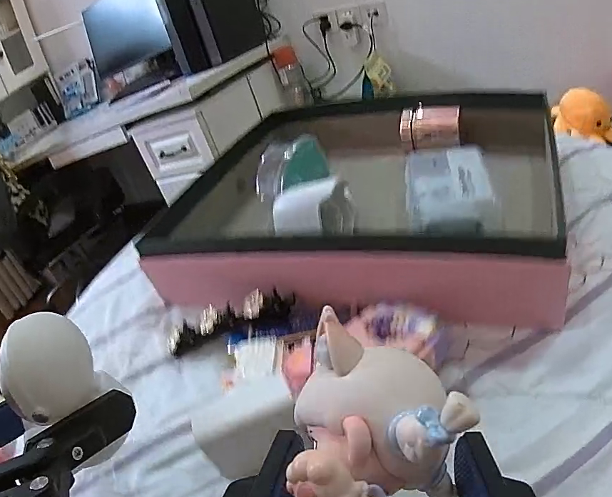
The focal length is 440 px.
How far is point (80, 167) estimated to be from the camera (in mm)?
1821

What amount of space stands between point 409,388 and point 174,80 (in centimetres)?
146.6

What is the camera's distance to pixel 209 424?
18.0cm

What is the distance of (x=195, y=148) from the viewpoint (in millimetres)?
1214

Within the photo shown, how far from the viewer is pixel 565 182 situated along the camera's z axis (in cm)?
30.3

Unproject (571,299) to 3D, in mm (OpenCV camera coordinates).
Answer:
(147, 24, 212)

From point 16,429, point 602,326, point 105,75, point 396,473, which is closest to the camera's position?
point 396,473

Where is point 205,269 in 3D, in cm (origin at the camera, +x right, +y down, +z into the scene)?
(-6.5, 1.2, 28.1)

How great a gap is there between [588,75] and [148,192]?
210.1 centimetres

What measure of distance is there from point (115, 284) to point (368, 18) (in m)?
1.259

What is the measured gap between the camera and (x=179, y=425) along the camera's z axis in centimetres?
22.7

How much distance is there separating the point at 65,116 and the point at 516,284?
97.40 inches

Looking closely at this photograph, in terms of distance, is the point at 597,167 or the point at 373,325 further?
the point at 597,167

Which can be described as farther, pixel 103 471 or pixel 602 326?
pixel 103 471

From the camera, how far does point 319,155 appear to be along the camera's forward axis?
37.1 cm

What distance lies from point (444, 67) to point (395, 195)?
1.147 metres

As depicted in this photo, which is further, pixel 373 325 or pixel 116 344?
pixel 116 344

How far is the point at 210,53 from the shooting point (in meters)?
1.238

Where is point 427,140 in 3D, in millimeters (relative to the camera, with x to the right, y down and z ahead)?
(101, -96, 364)

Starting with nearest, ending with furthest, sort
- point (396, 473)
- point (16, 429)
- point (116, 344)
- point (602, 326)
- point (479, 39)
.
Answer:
point (396, 473) < point (16, 429) < point (602, 326) < point (116, 344) < point (479, 39)

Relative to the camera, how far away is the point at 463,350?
210 mm

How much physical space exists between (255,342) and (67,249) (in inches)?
70.48

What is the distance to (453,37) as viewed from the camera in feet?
3.995
